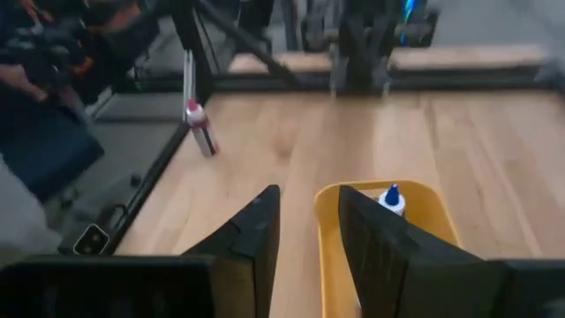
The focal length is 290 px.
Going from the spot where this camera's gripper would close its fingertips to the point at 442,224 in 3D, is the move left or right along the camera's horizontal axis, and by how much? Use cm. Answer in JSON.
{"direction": "right", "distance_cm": 16.8}

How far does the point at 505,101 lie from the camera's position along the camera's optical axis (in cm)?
53.6

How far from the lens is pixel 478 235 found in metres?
0.363

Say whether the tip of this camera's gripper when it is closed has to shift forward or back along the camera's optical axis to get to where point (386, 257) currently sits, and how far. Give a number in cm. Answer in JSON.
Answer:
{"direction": "back", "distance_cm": 4.0}

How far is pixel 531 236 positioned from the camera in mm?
352

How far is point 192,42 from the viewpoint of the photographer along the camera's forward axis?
2.057 feet

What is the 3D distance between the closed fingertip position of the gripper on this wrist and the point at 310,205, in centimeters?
33.1

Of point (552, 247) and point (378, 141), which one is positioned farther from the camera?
point (378, 141)

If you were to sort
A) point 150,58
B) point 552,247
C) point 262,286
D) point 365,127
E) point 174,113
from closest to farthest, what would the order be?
1. point 262,286
2. point 552,247
3. point 365,127
4. point 174,113
5. point 150,58

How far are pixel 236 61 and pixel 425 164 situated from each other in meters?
0.555

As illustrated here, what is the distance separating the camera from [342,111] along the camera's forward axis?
0.584 metres

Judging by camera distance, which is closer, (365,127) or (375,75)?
(365,127)

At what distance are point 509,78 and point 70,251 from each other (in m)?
0.805

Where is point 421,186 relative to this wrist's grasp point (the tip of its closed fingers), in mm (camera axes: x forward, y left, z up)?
(226, -154, -15)

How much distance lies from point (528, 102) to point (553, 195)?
22.4 cm

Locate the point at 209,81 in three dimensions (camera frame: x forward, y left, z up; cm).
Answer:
(69.2, 17.5, 18.6)

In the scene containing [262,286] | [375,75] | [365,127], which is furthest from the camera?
[375,75]

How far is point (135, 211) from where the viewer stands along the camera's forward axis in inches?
18.67

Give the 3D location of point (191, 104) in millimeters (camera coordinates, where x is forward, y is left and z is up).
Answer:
(490, 156, 92)

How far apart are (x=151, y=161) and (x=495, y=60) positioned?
2.507 feet

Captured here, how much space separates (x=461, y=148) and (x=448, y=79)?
19.4 centimetres

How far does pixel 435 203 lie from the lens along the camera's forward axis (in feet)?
1.076

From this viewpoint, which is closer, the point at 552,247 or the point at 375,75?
the point at 552,247

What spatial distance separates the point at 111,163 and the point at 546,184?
0.755 meters

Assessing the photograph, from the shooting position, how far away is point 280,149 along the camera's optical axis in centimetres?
53.1

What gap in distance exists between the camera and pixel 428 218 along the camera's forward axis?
34.3 centimetres

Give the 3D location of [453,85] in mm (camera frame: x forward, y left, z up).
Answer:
(578, -349, 149)
